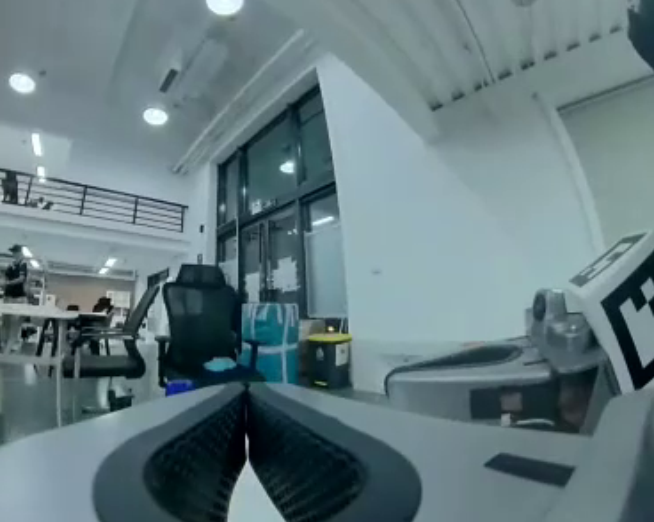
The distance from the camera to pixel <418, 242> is 2.66 meters.
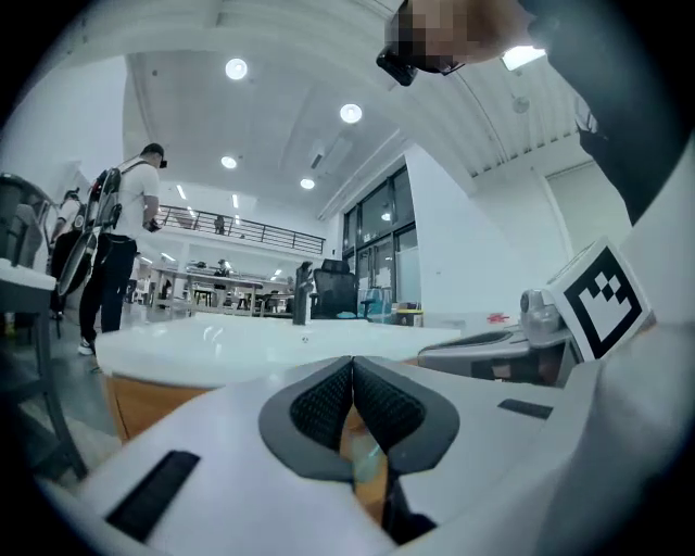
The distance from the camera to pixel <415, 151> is 3.22 meters.
